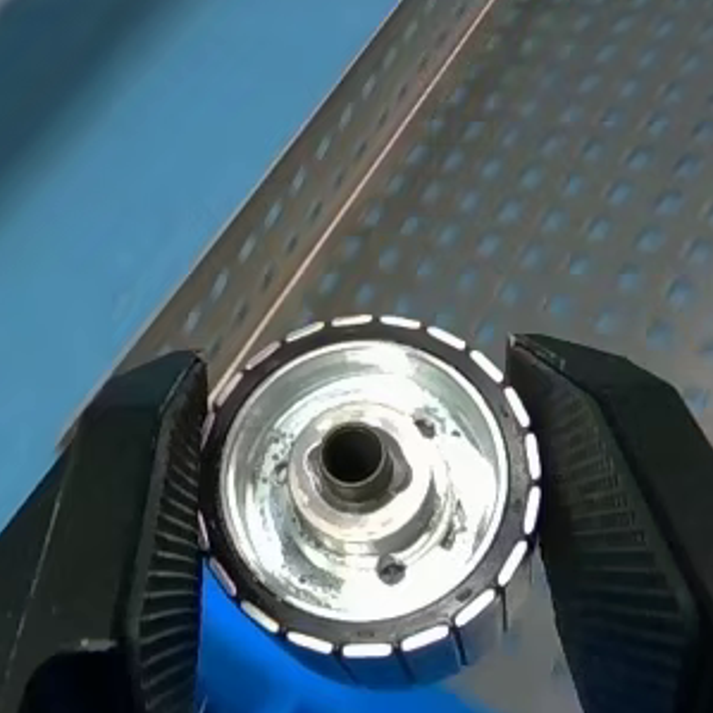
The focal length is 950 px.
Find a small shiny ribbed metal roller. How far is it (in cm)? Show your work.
Position in the image: (368, 451)
Opposite edges: (370, 315), (370, 685)
Span in pixels = 685 - 315 = 370 px
Real span: about 3.8 cm
Depth = focal length * real span / span in pixels = 950 * 3.8 / 370 = 9.8 cm
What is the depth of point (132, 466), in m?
0.081
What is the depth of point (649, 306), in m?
0.282
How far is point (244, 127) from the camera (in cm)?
43.1
